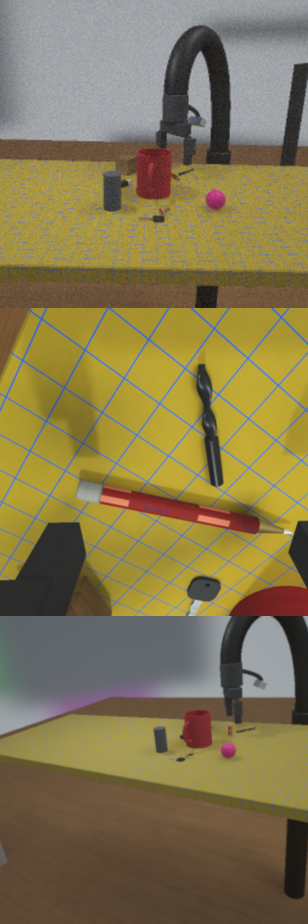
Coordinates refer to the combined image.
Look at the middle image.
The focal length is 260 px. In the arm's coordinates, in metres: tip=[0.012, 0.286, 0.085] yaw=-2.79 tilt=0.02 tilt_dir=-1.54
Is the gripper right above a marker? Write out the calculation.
Marker: pixel (174, 509)
Where the gripper would land: (182, 486)
Gap right in the picture: about -0.005 m
Gap up in the picture: about -0.010 m
Picture right, in the arm's axes = (cos(yaw), sin(yaw)) = (cos(-2.79), sin(-2.79)) = (-0.939, -0.344)
Picture up, in the arm's axes = (-sin(yaw), cos(yaw)) = (0.344, -0.939)
Move = gap right * picture right + gap up * picture up = -0.005 * (-0.939, -0.344) + (-0.010) * (0.344, -0.939) = (0.001, 0.011) m
Goal = tip + move = (0.012, 0.286) + (0.001, 0.011) = (0.013, 0.297) m
Distance to move = sqrt(0.001^2 + 0.011^2) = 0.011 m
Lined up (within 0.02 m)? 0.011 < 0.02, so yes
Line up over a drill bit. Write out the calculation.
Drill bit: pixel (210, 427)
Where the gripper would land: (182, 486)
Gap right in the picture: about 0.014 m
Gap up in the picture: about 0.041 m
Picture right, in the arm's axes = (cos(yaw), sin(yaw)) = (cos(-2.79), sin(-2.79)) = (-0.939, -0.344)
Picture up, in the arm's axes = (-sin(yaw), cos(yaw)) = (0.344, -0.939)
Move = gap right * picture right + gap up * picture up = 0.014 * (-0.939, -0.344) + 0.041 * (0.344, -0.939) = (0.001, -0.043) m
Goal = tip + move = (0.012, 0.286) + (0.001, -0.043) = (0.013, 0.243) m
Distance to move = sqrt(0.001^2 + (-0.043)^2) = 0.043 m
Lined up before moving (within 0.02 m)? 0.043 >= 0.02, so no
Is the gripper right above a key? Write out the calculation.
Key: pixel (202, 591)
Where the gripper would land: (182, 486)
Gap right in the picture: about 0.019 m
Gap up in the picture: about -0.096 m
Picture right, in the arm's axes = (cos(yaw), sin(yaw)) = (cos(-2.79), sin(-2.79)) = (-0.939, -0.344)
Picture up, in the arm's axes = (-sin(yaw), cos(yaw)) = (0.344, -0.939)
Move = gap right * picture right + gap up * picture up = 0.019 * (-0.939, -0.344) + (-0.096) * (0.344, -0.939) = (-0.051, 0.084) m
Goal = tip + move = (0.012, 0.286) + (-0.051, 0.084) = (-0.039, 0.370) m
Distance to move = sqrt((-0.051)^2 + 0.084^2) = 0.098 m
Lined up (within 0.02 m)? 0.098 >= 0.02, so no
